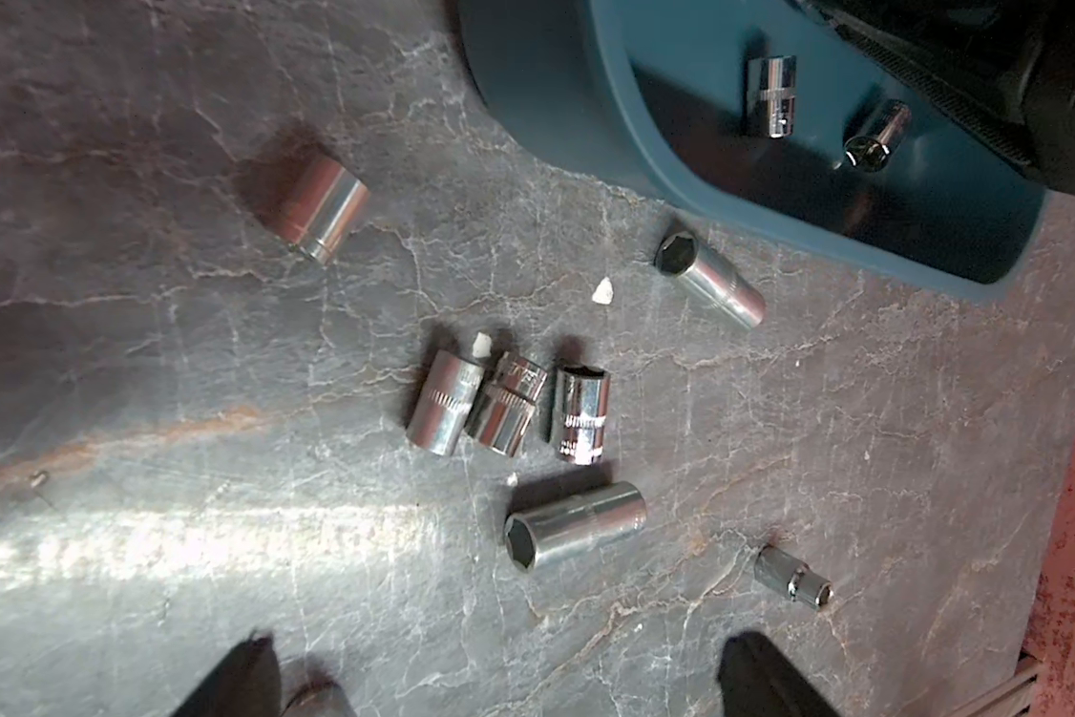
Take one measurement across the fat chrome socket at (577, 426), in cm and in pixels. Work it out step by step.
Actual span ≈ 2.8 cm
Opposite edges: (574, 463), (584, 366)
Apparent span = √((584 − 574)² + (463 − 366)²) = 98 px
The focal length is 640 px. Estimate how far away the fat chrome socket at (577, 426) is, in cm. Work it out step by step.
Distance = focal length × actual span / apparent span = 640 × 2.8 / 98 = 18.3 cm
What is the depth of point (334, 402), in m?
0.163
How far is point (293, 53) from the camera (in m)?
0.144
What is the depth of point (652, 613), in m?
0.253
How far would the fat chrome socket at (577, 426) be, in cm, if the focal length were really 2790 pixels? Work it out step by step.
Distance = focal length × actual span / apparent span = 2790 × 2.8 / 98 = 79.7 cm
